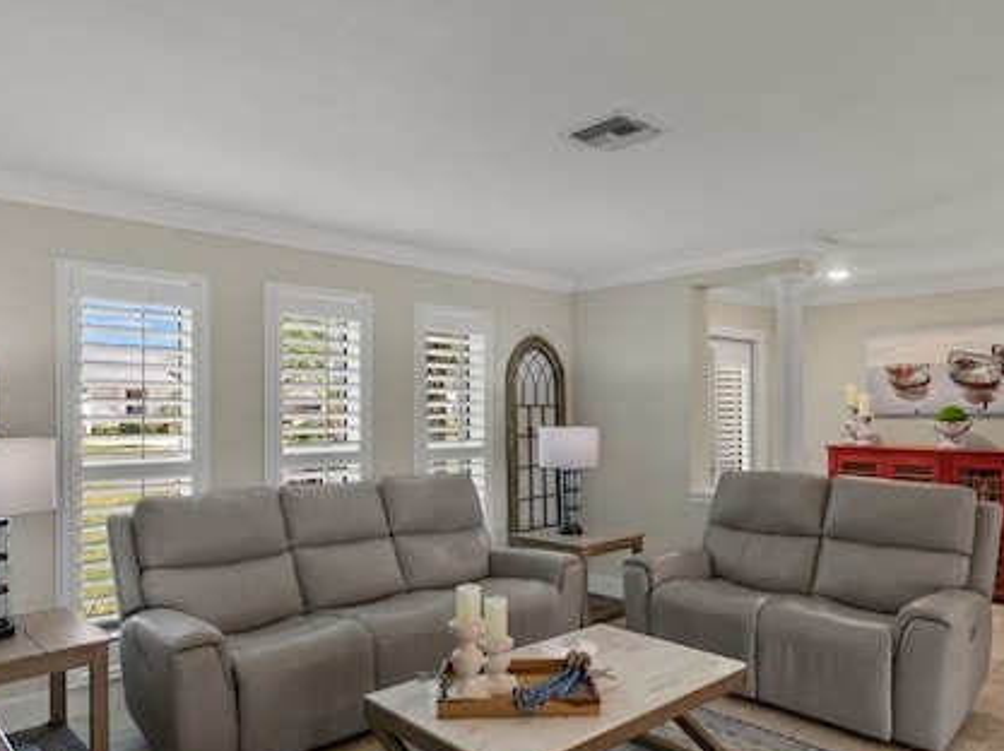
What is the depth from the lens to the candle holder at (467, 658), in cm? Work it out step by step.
Opposite edges: (459, 618), (459, 699)
Actual span parallel to the image plane ≈ 25.9 cm
Span in pixels = 699 − 618 = 81 px
Focal length ≈ 760 px
Depth = focal length × actual span ÷ span in pixels = 760 × 25.9 ÷ 81 = 243.0 cm
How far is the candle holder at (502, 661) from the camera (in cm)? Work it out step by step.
Opposite edges: (497, 637), (504, 695)
Actual span parallel to the image plane ≈ 18.6 cm
Span in pixels = √((504 − 497)² + (695 − 637)²) = 58 px
Depth = focal length × actual span ÷ span in pixels = 760 × 18.6 ÷ 58 = 243.7 cm
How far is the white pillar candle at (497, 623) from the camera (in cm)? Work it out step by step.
Opposite edges: (493, 595), (498, 643)
Actual span parallel to the image plane ≈ 15.4 cm
Span in pixels = √((498 − 493)² + (643 − 595)²) = 48 px
Depth = focal length × actual span ÷ span in pixels = 760 × 15.4 ÷ 48 = 243.8 cm
